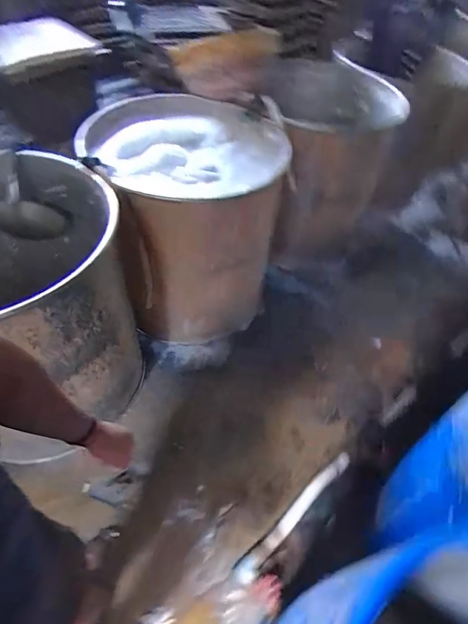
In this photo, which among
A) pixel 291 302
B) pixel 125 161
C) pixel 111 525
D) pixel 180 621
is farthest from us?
pixel 291 302

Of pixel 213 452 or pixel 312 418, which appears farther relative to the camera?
pixel 312 418

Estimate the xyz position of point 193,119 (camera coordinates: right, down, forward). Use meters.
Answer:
(-0.167, -0.805, 1.703)

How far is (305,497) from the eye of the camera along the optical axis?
1.55 m

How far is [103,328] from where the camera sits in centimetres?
134.5

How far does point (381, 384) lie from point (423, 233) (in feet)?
3.79

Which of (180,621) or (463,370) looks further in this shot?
(463,370)

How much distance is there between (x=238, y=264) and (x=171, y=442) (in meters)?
0.80

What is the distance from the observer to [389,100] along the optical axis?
81.69 inches

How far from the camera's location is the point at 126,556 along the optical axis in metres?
1.34

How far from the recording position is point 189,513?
146.3 centimetres

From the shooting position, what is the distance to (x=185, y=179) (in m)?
1.57

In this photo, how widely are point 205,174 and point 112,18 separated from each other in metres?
1.46

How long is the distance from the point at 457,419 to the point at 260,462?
86.9 centimetres

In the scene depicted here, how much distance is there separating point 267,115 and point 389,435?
1550mm

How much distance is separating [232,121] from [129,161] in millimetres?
533

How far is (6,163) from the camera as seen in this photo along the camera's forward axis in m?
1.44

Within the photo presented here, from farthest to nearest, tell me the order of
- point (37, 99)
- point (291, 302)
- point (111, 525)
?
point (291, 302)
point (37, 99)
point (111, 525)

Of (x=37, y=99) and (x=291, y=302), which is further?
(x=291, y=302)

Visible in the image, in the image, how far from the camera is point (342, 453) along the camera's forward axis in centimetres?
167.7

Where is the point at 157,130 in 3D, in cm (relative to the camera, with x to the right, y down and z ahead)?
(-30.7, -72.9, 164.1)

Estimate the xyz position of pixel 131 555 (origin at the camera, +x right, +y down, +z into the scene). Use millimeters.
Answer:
(-339, 803, 1346)

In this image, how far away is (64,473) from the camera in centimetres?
150.8
